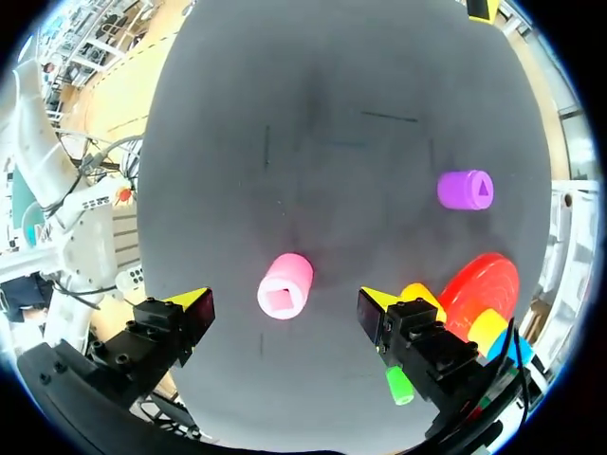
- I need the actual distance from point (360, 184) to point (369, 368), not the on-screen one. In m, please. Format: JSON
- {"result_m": 0.217}
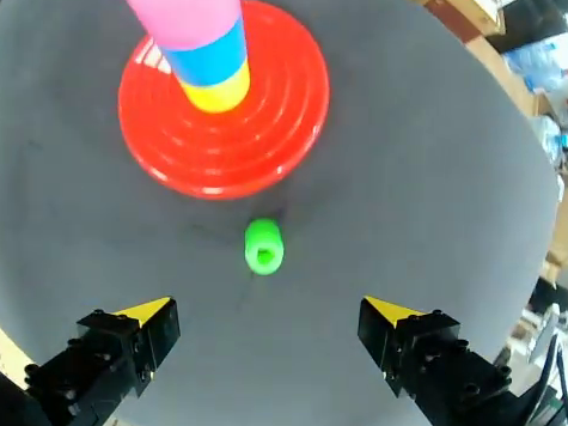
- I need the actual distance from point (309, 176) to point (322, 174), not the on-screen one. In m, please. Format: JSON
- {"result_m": 0.011}
